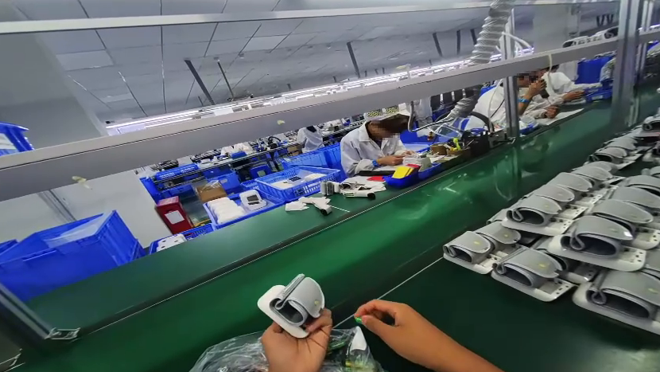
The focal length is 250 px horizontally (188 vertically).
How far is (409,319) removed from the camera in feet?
1.176

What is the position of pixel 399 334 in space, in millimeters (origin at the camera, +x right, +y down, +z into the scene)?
(88, 258, 348)

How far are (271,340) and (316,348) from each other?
0.067m

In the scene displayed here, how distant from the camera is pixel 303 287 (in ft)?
1.290

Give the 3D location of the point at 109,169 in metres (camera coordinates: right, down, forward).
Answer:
(-0.254, -0.024, 0.256)

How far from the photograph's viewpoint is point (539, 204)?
0.543 metres

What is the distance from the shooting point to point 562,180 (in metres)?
0.644

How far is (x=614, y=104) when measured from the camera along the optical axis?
1186 millimetres

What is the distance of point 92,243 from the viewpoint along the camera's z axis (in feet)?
3.462

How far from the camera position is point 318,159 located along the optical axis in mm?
3381

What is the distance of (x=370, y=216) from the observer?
1.173 metres

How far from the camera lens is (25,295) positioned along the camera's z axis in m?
1.023

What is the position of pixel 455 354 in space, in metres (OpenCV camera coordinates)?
(0.144, 0.261, 0.320)

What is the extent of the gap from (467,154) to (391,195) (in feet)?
2.059
